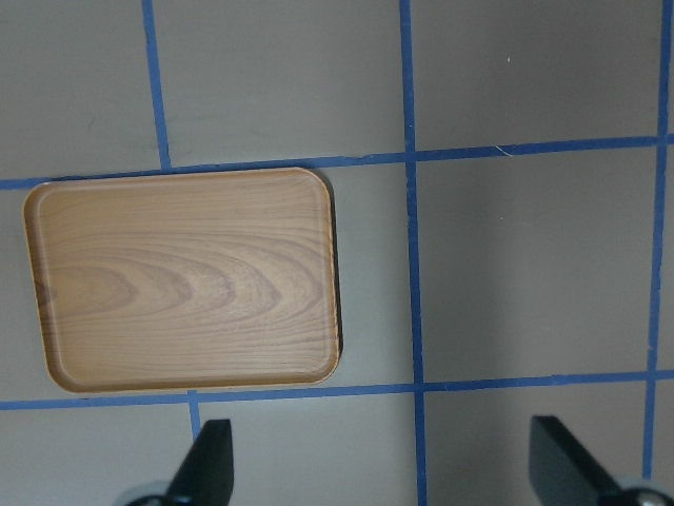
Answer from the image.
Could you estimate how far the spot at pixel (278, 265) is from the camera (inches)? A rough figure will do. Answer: In this image, the depth of the spot at pixel (278, 265) is roughly 20 inches.
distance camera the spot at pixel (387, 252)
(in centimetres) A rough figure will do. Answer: The spot at pixel (387, 252) has a depth from the camera of 49 centimetres.
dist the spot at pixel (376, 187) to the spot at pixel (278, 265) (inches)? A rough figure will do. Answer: The spot at pixel (376, 187) and the spot at pixel (278, 265) are 5 inches apart.
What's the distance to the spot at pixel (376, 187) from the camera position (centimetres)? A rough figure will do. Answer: The distance from the camera to the spot at pixel (376, 187) is 48 centimetres.
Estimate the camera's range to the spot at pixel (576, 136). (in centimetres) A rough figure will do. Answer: The spot at pixel (576, 136) appears at a camera distance of 47 centimetres.
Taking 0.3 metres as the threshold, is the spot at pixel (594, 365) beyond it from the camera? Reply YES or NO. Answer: YES
